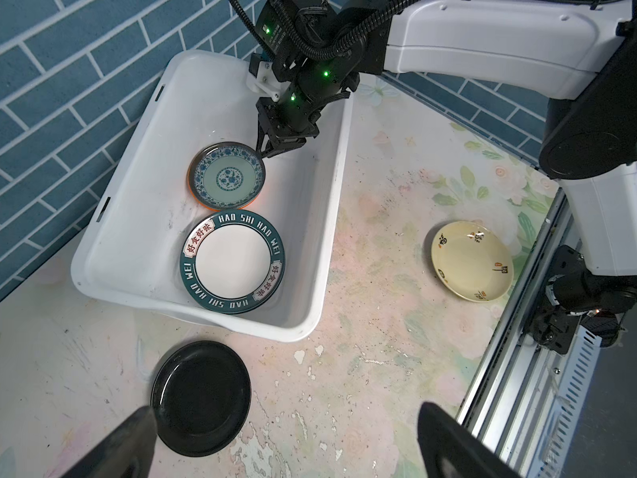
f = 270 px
What's the camera's distance to the cream-yellow plate seen at (471, 261)? Reply in plain English.
I'd say 55.3 centimetres.
Report the depth value at the surface at (47, 385). Reply in plain English.
The camera is 35.2 centimetres from the surface at (47, 385).
Quick one: the black plate seen at (201, 397) or the teal patterned plate seen at (227, 175), which is farther out from the camera? Reply in plain English.
Farther: the teal patterned plate
Camera-to-surface at (563, 161) range? Reply in plain English.
Looks like 29.2 centimetres.
In three-dimensional space, how far apart are the black plate seen at (201, 397) and the surface at (192, 96)? Reply in plain English.
Estimated: 48.1 centimetres.
Is the surface at (79, 421) nearer to the point the photo was taken from than the surface at (192, 96)?
yep
